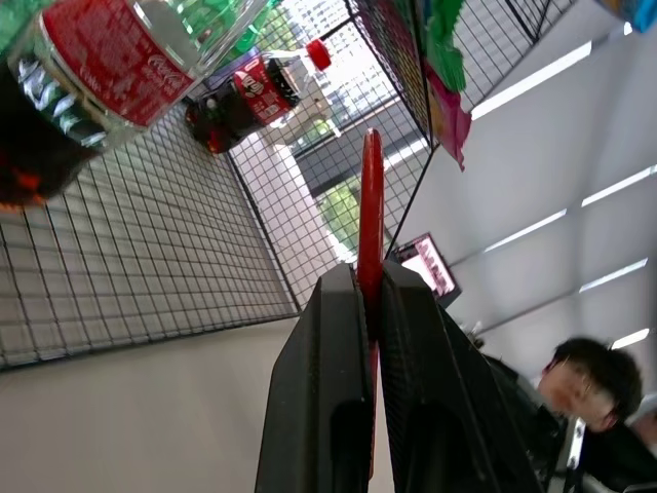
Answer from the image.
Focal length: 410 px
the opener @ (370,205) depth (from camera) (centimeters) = 9.0
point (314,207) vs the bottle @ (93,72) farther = point (314,207)
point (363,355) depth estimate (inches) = 2.6
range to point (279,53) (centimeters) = 39.7
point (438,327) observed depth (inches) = 2.8
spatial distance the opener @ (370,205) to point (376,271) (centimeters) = 1.5
